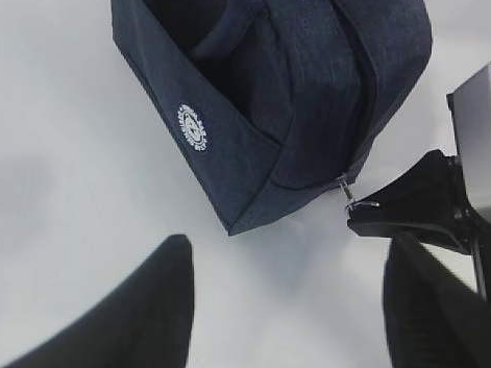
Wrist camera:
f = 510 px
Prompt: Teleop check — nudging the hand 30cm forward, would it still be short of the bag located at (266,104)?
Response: no

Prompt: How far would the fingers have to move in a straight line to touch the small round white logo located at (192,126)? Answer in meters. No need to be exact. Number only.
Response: 0.22

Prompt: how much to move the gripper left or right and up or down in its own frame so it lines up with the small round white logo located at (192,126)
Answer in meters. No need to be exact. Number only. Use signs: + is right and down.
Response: (-0.06, 0.04)

